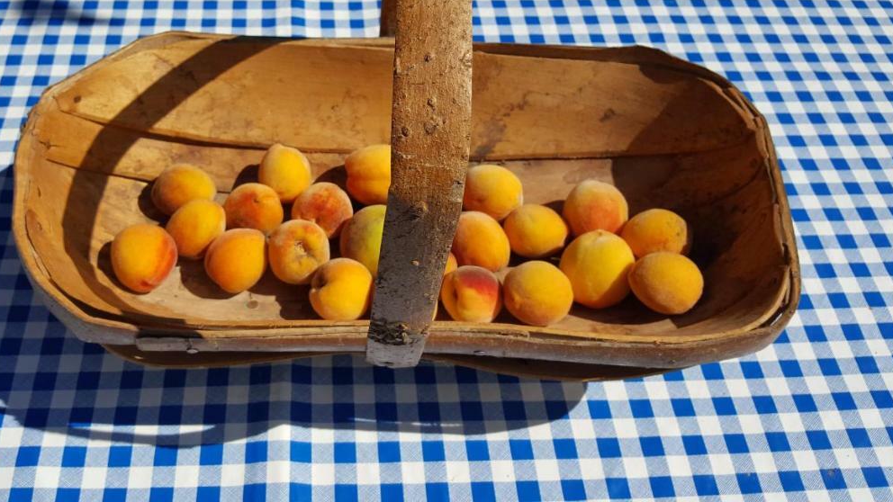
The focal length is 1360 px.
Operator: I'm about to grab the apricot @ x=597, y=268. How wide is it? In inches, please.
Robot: 1.8
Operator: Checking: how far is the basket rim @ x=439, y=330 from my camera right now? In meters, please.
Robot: 0.757
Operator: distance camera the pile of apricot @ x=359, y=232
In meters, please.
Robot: 0.870
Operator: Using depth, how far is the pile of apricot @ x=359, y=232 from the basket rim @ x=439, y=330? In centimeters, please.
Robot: 13.2
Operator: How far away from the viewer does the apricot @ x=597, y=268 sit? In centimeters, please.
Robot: 85.3
